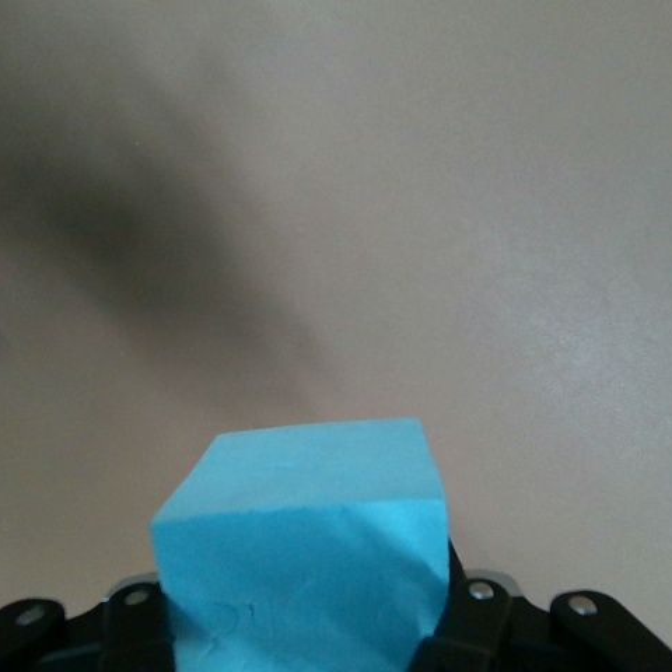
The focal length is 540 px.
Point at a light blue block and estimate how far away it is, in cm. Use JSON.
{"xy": [301, 542], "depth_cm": 11.0}
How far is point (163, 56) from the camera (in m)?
0.311
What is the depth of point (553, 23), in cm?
30.6
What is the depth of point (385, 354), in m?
0.342
